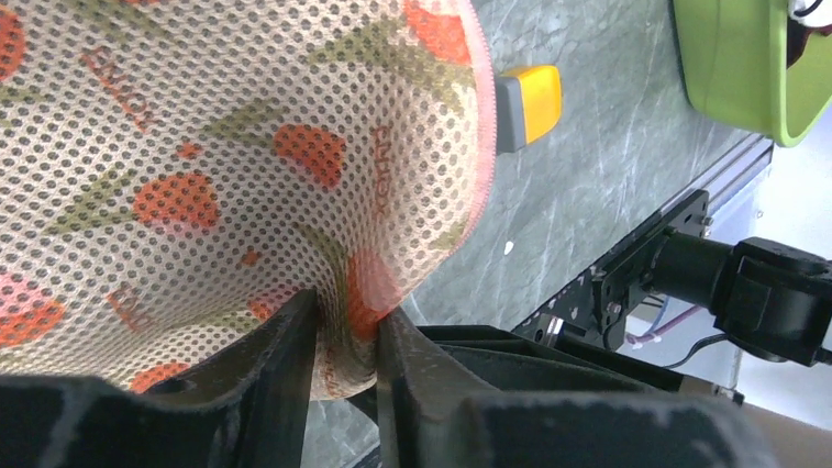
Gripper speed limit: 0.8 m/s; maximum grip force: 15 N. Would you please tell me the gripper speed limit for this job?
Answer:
0.8 m/s
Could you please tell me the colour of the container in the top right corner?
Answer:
Light green
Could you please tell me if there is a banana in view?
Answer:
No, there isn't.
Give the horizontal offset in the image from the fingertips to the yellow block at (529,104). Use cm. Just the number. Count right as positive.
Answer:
10.1
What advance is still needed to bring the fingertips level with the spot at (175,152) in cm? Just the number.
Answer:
1.5
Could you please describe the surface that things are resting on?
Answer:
It is a grey-green surface with pale, marble-like streaks.
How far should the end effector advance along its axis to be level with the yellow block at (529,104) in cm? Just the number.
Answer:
15.9
